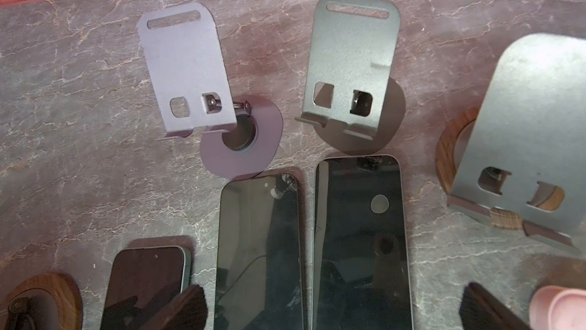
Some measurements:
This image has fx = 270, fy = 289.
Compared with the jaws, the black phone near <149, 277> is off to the left.
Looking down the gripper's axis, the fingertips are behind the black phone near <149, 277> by 91 millimeters.
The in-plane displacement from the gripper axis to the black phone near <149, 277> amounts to 147 millimeters left and 99 millimeters down.
